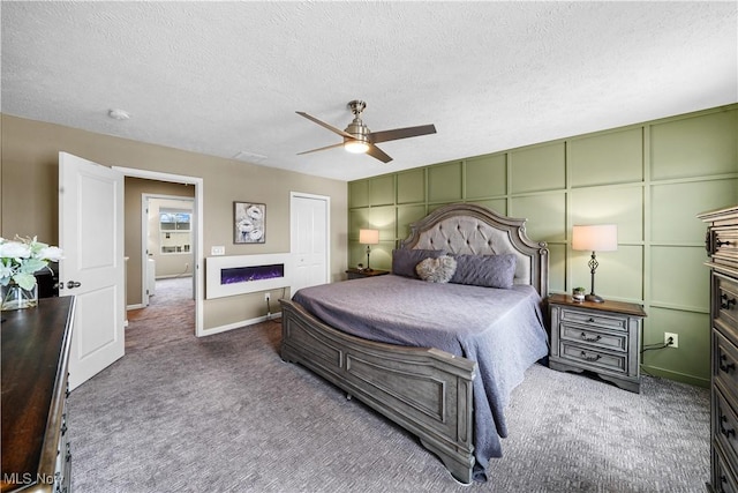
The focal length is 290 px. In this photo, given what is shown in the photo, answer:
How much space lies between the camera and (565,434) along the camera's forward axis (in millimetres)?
1923

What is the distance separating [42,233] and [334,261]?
3.76m

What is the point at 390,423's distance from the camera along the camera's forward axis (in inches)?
81.2

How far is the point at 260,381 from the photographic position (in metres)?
2.62

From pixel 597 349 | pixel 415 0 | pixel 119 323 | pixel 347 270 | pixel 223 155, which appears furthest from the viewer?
pixel 347 270

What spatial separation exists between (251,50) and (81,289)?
105 inches

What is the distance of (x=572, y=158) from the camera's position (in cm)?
313

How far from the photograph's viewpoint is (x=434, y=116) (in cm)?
262

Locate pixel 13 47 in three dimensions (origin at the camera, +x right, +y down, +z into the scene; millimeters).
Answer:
(-2099, -1170, 1689)

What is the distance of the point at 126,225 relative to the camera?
5.25 m

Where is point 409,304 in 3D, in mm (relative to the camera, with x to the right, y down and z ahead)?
(347, 488, 2424)

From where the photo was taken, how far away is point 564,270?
3.20m

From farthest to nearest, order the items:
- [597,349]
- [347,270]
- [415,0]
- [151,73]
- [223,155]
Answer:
[347,270] > [223,155] > [597,349] > [151,73] > [415,0]

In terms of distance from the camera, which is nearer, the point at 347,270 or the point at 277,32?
the point at 277,32

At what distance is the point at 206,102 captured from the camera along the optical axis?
238cm

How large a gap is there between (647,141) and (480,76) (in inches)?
78.5

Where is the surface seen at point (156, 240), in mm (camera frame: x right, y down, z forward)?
(-6374, -173, 8578)

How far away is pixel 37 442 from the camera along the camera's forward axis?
1.90 feet

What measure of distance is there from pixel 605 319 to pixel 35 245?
402 centimetres

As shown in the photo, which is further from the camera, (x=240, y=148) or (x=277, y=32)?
(x=240, y=148)

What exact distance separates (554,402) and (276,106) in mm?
3334

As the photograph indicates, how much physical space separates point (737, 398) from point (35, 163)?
5.02m
